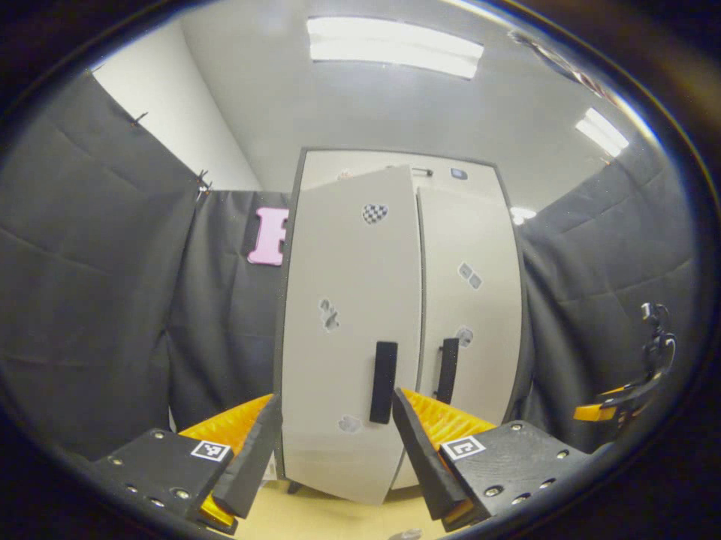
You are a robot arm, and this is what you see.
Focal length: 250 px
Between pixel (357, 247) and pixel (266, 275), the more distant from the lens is pixel (266, 275).
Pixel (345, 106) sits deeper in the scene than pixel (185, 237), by 73 cm.
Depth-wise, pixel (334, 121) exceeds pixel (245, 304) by 90 cm.
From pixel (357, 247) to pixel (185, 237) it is 97 cm.
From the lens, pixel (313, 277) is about 47 cm away.
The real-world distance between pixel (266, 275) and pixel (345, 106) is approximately 182 cm.
